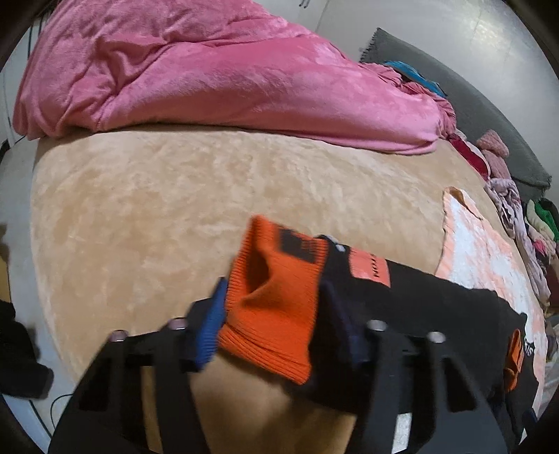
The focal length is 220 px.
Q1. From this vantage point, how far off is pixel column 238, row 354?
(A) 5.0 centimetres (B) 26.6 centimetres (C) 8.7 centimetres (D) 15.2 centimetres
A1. (C)

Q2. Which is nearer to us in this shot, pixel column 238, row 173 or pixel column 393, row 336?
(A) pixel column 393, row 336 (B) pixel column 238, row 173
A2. (A)

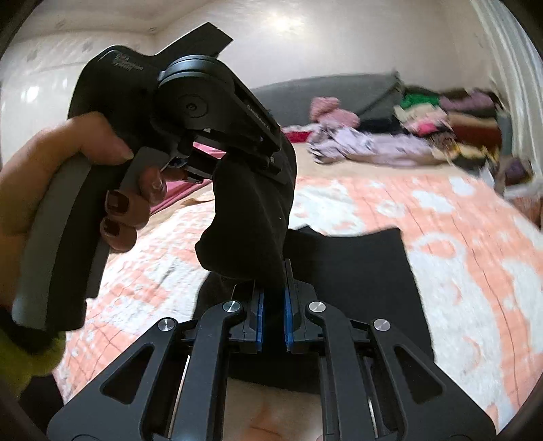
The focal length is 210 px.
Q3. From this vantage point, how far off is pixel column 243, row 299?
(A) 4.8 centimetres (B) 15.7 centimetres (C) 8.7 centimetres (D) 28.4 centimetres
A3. (C)

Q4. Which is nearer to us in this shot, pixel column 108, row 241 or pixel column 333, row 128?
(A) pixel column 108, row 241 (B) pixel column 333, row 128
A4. (A)

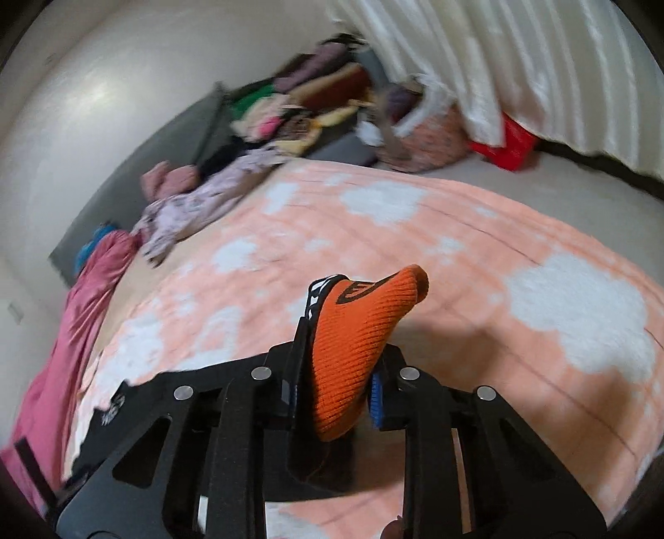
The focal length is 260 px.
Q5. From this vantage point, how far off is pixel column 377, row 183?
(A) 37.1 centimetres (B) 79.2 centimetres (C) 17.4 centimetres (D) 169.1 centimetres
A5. (A)

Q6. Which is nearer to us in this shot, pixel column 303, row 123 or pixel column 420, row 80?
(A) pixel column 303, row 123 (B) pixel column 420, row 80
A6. (B)

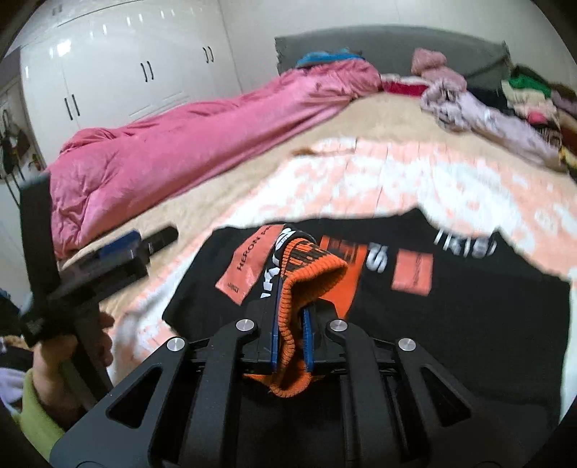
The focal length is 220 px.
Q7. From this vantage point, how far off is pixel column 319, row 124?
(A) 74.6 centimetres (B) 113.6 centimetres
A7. (A)

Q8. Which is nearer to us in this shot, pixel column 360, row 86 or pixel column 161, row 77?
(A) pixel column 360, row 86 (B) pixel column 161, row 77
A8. (A)

